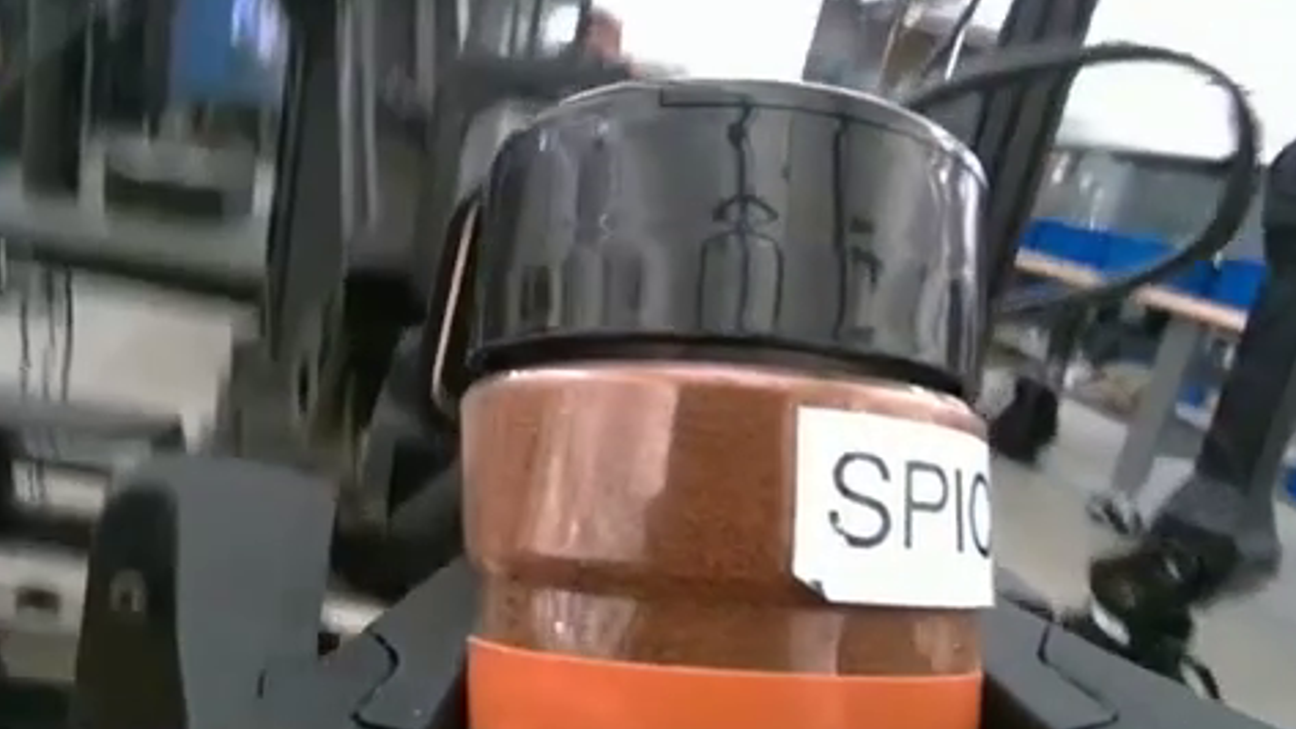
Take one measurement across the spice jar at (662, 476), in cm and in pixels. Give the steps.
Real size: about 4.1 cm
Opposite edges: (464, 476), (987, 476)
Size in the image = 987 - 464 = 523 px
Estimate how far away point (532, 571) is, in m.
0.064
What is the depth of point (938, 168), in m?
0.070
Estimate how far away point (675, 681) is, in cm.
5.8
